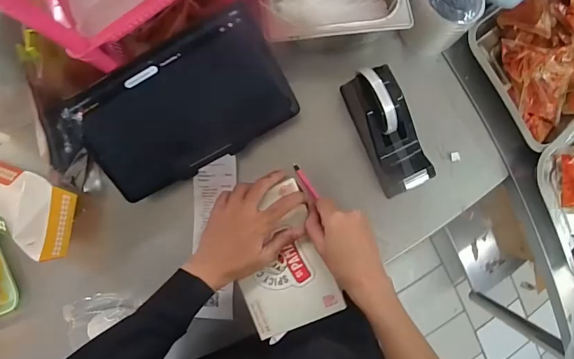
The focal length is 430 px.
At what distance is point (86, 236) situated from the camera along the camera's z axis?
0.584 m

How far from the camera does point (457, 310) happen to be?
133.2 cm

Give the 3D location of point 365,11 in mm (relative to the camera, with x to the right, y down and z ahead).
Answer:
(103, -200, 498)

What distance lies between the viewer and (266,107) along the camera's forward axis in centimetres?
52.5

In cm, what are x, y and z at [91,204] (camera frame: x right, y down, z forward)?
(-28.3, 4.3, 58.7)

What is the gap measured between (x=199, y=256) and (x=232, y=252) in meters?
0.037

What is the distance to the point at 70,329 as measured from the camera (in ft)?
1.687

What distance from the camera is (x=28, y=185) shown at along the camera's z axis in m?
0.535

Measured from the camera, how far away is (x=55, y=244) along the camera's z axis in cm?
50.0

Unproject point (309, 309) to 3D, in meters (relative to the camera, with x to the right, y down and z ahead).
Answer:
(0.032, 0.155, 0.505)

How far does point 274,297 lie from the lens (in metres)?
0.507

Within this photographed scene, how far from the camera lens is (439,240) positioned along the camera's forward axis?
1.309 m

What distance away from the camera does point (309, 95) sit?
0.579 metres
